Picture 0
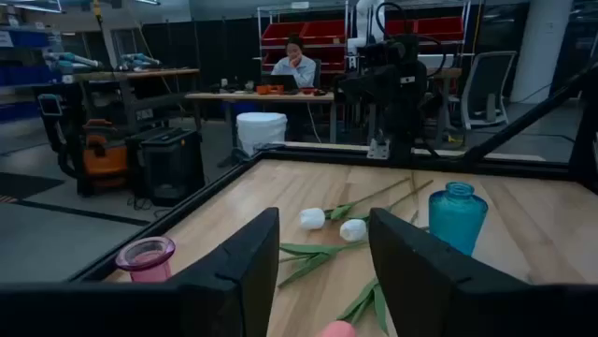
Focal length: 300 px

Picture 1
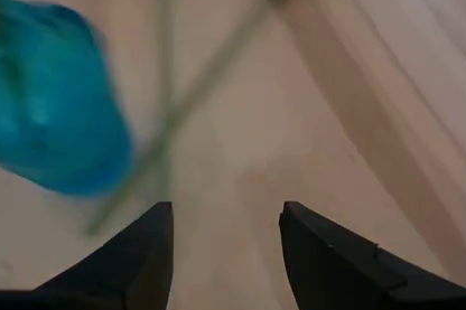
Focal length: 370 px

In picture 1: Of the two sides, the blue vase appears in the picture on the left.
